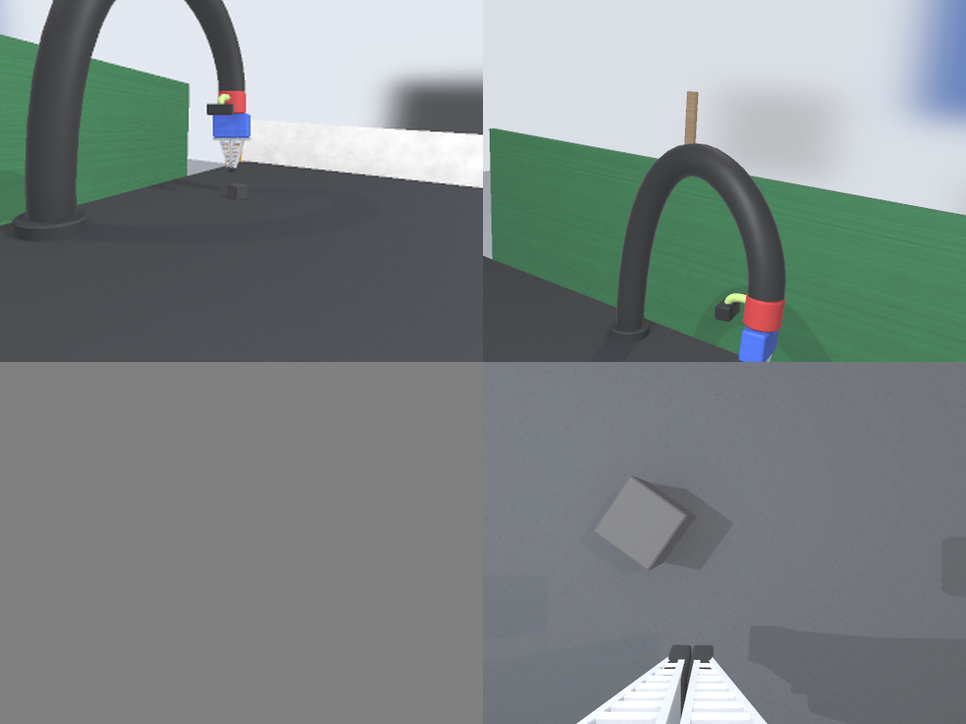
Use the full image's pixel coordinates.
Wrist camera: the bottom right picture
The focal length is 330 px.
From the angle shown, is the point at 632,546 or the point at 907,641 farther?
the point at 907,641

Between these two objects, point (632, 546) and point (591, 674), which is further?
point (591, 674)

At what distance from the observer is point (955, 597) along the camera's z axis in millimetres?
169

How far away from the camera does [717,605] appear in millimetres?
176

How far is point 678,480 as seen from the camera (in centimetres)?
17.2

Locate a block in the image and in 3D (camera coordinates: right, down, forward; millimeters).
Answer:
(644, 523), at (-35, -9, 144)

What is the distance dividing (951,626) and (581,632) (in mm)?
198

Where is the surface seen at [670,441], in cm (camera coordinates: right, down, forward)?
(-2.8, -5.3, 17.1)

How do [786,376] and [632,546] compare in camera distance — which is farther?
[786,376]

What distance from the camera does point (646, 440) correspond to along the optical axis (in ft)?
0.563

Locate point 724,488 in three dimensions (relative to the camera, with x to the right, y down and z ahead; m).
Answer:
(0.000, -0.028, 0.171)

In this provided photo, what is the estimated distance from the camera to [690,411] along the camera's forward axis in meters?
0.169

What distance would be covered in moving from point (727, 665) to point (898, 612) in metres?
0.094

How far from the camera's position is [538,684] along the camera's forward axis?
0.607 ft

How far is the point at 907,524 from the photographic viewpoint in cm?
16.7

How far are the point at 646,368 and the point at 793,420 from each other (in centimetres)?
8.0

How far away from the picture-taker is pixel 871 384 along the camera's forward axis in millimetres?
163

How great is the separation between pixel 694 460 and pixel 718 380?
4.3cm
